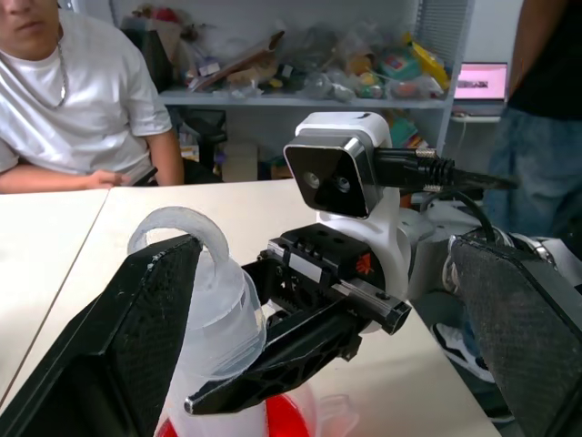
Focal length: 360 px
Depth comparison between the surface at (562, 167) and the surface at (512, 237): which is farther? The surface at (562, 167).
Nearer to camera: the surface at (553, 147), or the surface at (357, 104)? The surface at (553, 147).
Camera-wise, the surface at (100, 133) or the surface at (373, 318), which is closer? The surface at (373, 318).
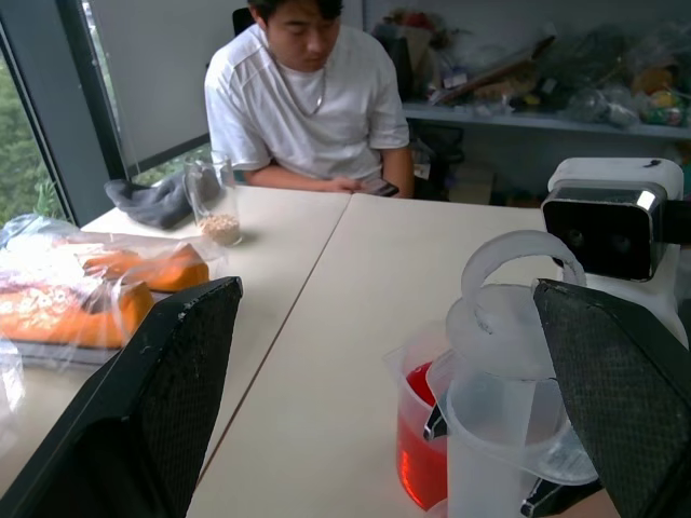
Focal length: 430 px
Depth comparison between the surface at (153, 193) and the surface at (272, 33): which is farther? The surface at (272, 33).
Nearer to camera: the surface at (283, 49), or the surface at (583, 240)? The surface at (583, 240).
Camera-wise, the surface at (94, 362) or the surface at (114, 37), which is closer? The surface at (94, 362).
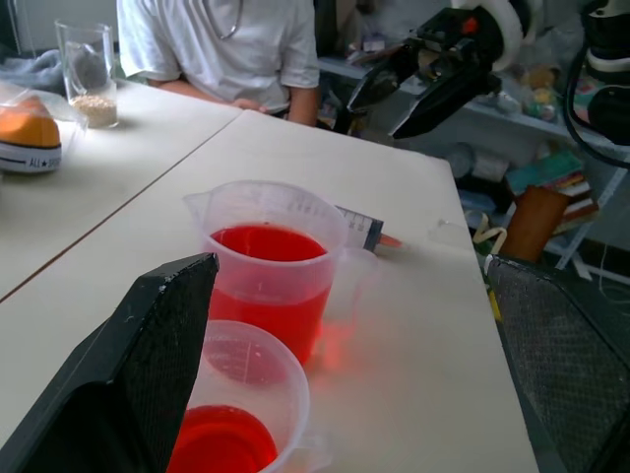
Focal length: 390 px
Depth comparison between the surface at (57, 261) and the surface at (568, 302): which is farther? The surface at (57, 261).
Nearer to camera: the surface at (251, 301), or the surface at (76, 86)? The surface at (251, 301).
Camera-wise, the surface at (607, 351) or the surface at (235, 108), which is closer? The surface at (607, 351).
